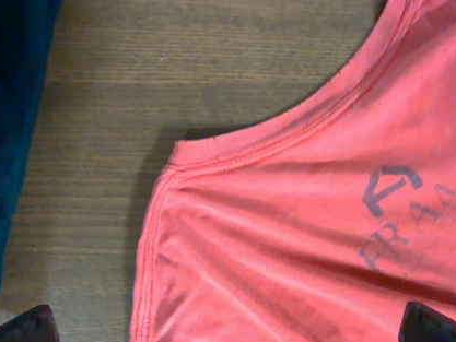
> Is the dark garment at (1, 27) farther from the gripper's fingertips than 30 centimetres, taking the shortest straight path?
[a] Yes
[b] No
b
> if the gripper stays where it is, does the T-shirt at (389, 198) have to go left to line up with it?
[a] Yes
[b] No
a
> Down or up in the picture: which way must the dark garment at (1, 27) go to end up at the T-shirt at (389, 198)?
[a] up
[b] down
b
